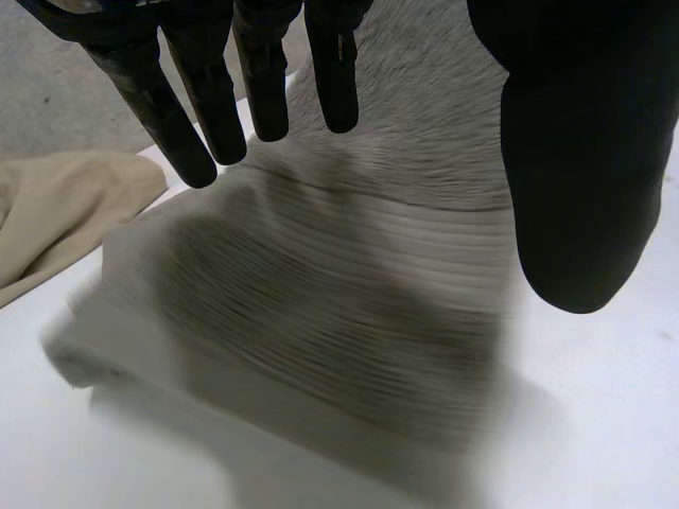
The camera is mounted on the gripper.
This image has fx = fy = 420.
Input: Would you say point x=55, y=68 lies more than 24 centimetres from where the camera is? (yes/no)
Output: Yes
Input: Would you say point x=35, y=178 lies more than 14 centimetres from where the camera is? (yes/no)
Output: Yes
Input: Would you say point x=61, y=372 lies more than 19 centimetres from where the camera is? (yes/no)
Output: Yes
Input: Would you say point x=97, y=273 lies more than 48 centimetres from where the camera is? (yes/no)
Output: No
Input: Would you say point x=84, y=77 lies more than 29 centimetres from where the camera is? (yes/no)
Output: Yes
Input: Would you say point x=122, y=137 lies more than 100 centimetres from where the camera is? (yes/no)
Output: No
